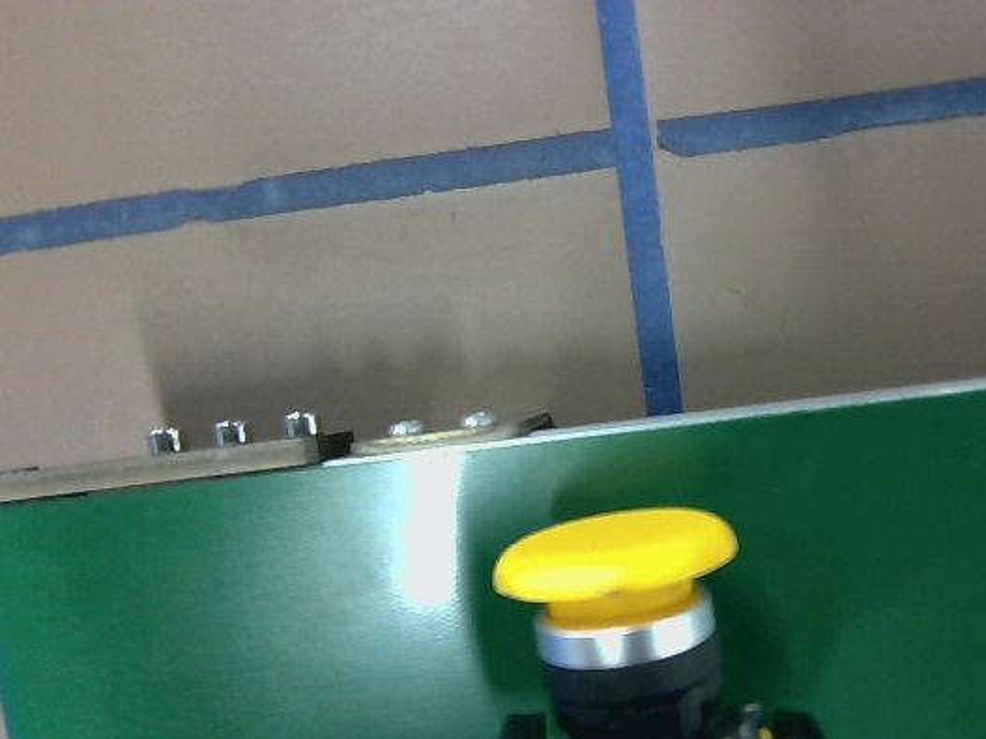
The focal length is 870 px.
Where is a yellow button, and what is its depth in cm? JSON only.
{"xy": [618, 569], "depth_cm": 13.7}
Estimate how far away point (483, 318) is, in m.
0.24
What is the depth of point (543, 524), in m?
0.17
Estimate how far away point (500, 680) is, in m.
0.18
